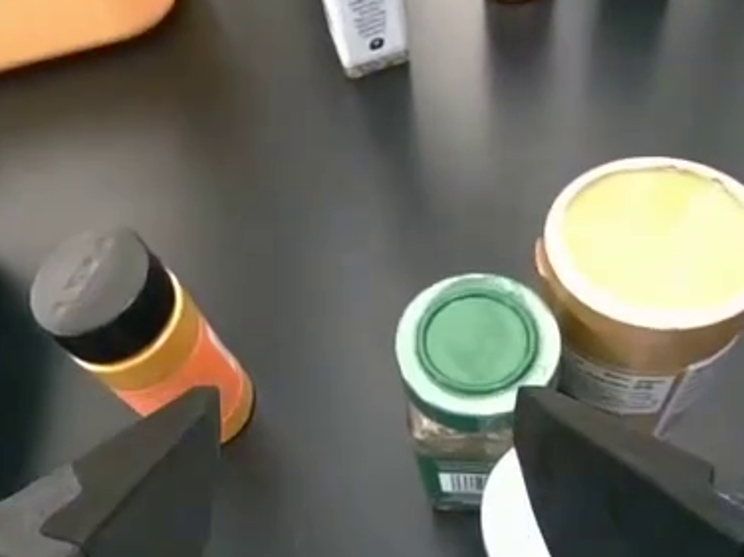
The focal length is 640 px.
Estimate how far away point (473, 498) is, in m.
0.23
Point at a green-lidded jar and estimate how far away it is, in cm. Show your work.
Location: (479, 339)
Edge pixels: (411, 402), (553, 376)
Apparent span = √((553 − 411)² + (402 − 376)²) = 144 px
Actual span ≈ 3.7 cm
Distance from the camera = focal length × actual span ÷ apparent span = 640 × 3.7 ÷ 144 = 16.4 cm
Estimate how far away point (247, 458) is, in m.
0.29
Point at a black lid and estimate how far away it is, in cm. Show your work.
Location: (104, 296)
Edge pixels: (61, 247), (145, 347)
Apparent span = √((145 − 61)² + (347 − 247)²) = 131 px
Actual span ≈ 4.7 cm
Distance from the camera = focal length × actual span ÷ apparent span = 640 × 4.7 ÷ 131 = 23.0 cm
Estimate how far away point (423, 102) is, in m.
0.38
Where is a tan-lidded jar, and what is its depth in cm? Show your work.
Location: (659, 244)
Edge pixels: (547, 221), (735, 339)
Apparent span = √((735 − 547)² + (339 − 221)²) = 222 px
Actual span ≈ 5.7 cm
Distance from the camera = focal length × actual span ÷ apparent span = 640 × 5.7 ÷ 222 = 16.4 cm
